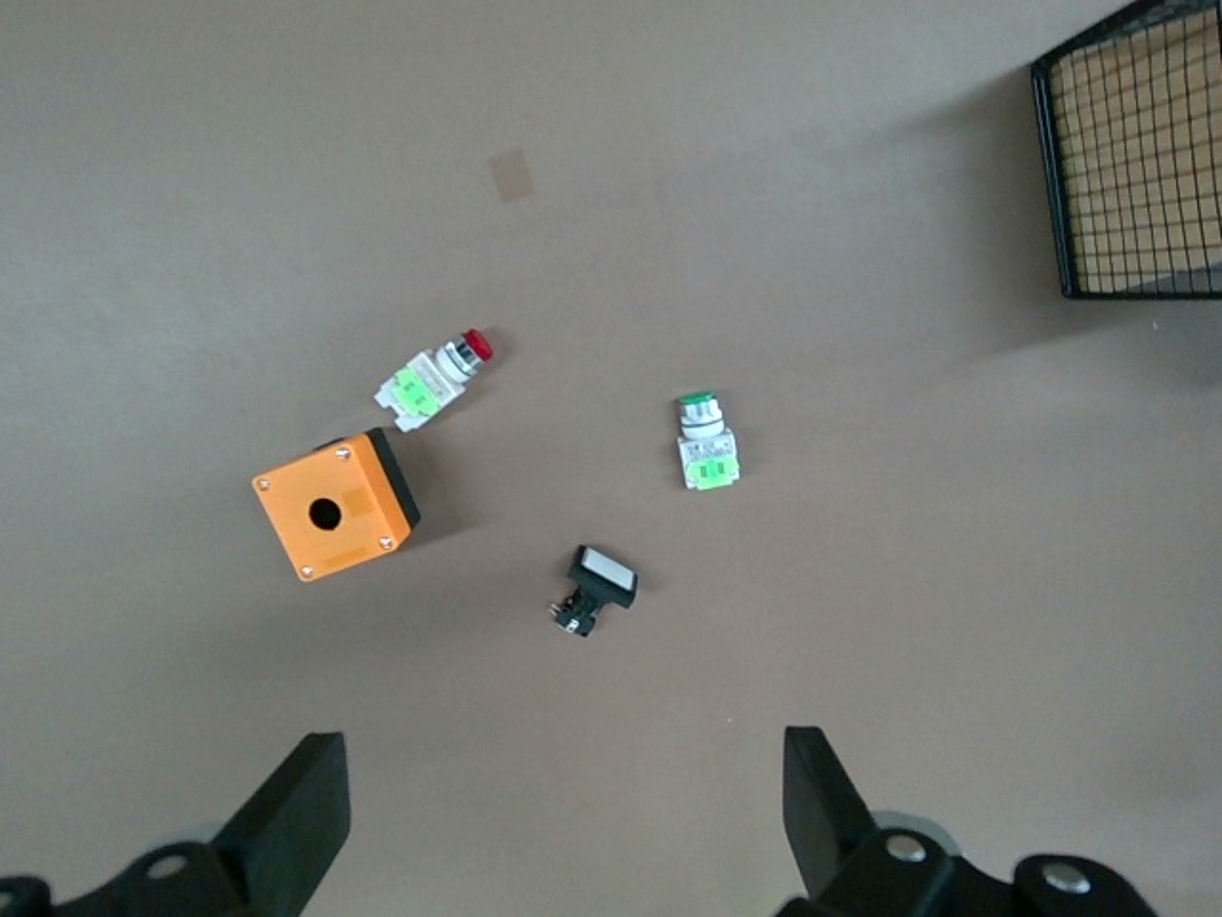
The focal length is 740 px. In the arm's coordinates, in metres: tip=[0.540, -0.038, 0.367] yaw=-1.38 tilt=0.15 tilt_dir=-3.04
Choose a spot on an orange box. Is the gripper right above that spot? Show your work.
Orange box: at (340, 511)
Spot straight below the gripper: (609, 428)
Offset right in the image ~ -0.175 m
Offset up in the image ~ -0.040 m
Image right, in the arm's axes = (cos(yaw), sin(yaw)) = (cos(-1.38), sin(-1.38)) = (0.190, -0.982)
Image up, in the arm's axes = (-sin(yaw), cos(yaw)) = (0.982, 0.190)
Move = offset right * image right + offset up * image up = -0.175 * (0.190, -0.982) + (-0.040) * (0.982, 0.190) = (-0.073, 0.164) m
Goal = tip + move = (0.540, -0.038) + (-0.073, 0.164) = (0.467, 0.126) m
Distance to move = sqrt((-0.073)**2 + 0.164**2) = 0.180 m
Lined up (within 0.02 m)? 0.180 >= 0.02, so no
